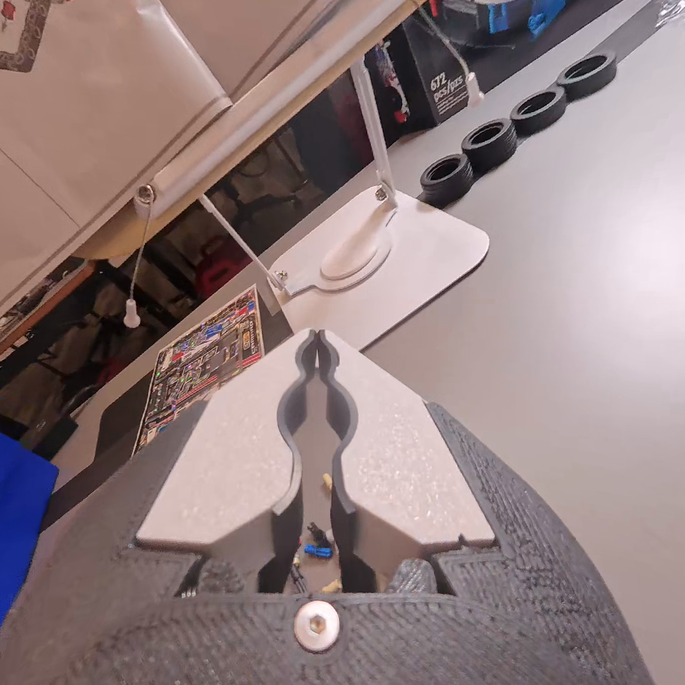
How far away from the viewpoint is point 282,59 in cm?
22.6

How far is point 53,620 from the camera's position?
0.049 metres

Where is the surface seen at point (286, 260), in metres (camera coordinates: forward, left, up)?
(0.445, 0.067, 0.093)

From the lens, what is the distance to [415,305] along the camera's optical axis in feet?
0.946

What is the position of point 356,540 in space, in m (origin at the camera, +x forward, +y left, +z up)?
(0.071, -0.003, -0.039)

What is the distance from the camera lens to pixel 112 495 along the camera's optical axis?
6.7 centimetres

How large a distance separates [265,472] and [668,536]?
15.9cm

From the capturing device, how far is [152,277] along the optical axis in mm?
2406

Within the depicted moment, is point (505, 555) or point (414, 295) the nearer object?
point (505, 555)

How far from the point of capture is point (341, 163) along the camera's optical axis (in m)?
0.548

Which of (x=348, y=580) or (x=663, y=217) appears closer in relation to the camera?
(x=348, y=580)

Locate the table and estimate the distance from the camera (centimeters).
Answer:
(599, 356), 19.9 centimeters

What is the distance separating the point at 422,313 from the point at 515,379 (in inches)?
3.47

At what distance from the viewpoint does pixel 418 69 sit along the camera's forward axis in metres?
0.436

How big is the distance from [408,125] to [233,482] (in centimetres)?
52.6

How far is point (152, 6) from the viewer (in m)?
0.207

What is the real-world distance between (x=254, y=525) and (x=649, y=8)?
55.8cm

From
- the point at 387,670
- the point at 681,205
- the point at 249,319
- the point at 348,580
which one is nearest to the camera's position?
the point at 387,670
